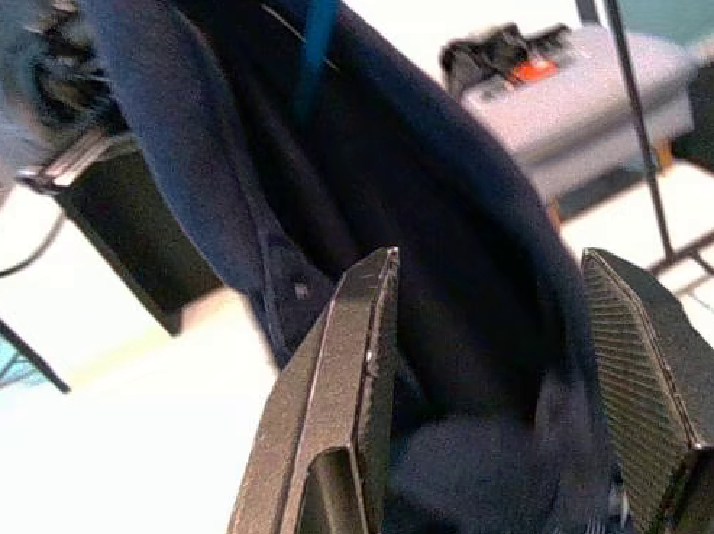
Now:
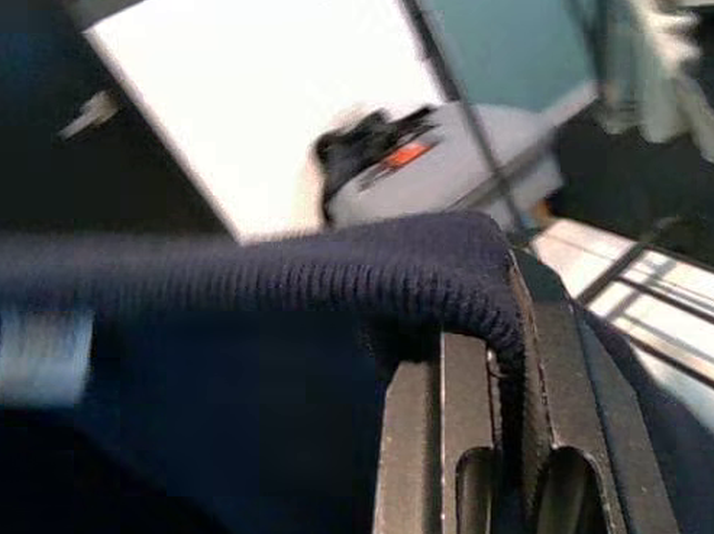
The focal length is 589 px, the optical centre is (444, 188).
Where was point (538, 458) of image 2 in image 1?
on the gripper
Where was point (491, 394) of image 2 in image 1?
on the gripper
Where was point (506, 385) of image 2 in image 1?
on the gripper
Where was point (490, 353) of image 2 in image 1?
on the gripper
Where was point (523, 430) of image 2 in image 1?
on the gripper
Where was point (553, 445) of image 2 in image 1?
on the gripper
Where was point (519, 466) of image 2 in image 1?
on the gripper
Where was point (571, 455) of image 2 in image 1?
on the gripper
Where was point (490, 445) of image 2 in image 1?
on the gripper
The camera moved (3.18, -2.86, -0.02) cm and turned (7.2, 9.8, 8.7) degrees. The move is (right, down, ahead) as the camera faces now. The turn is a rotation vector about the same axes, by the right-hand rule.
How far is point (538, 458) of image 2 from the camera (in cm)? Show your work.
Match in image 1: it moves with the camera, so can't triangulate
Depth ≈ 6.8 cm
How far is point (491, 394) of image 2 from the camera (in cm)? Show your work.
Match in image 1: it moves with the camera, so can't triangulate
Depth ≈ 7.0 cm
